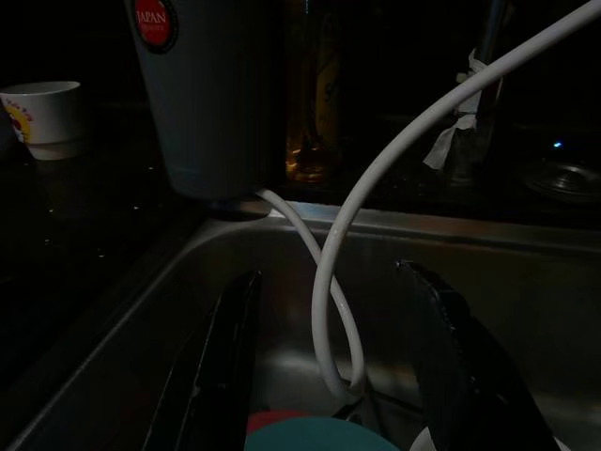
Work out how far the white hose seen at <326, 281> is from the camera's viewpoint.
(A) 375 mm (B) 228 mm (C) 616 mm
(B)

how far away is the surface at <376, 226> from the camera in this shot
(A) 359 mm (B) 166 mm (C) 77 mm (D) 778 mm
(A)

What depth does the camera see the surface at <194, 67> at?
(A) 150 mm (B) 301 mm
(B)

